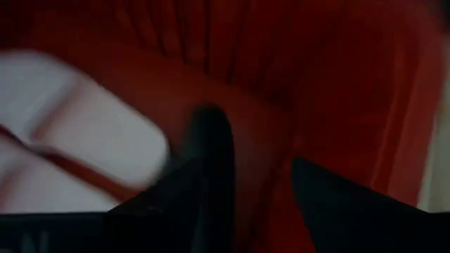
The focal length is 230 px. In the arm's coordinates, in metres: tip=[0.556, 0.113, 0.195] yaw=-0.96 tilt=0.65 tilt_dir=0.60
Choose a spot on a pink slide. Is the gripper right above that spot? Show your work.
Pink slide: pixel (63, 133)
Spot straight below the gripper: (234, 185)
Error right in the picture ≈ -0.189 m
Error up in the picture ≈ 0.053 m
Picture right, in the arm's axes = (cos(yaw), sin(yaw)) = (cos(-0.96), sin(-0.96)) = (0.574, -0.819)
Picture up, in the arm's axes = (-sin(yaw), cos(yaw)) = (0.819, 0.574)
Move = error right * picture right + error up * picture up = -0.189 * (0.574, -0.819) + 0.053 * (0.819, 0.574) = (-0.065, 0.185) m
Target = tip + move = (0.556, 0.113) + (-0.065, 0.185) = (0.491, 0.298) m
Distance to move = sqrt((-0.065)^2 + 0.185^2) = 0.196 m
Lined up (within 0.02 m)? 0.196 >= 0.02, so no
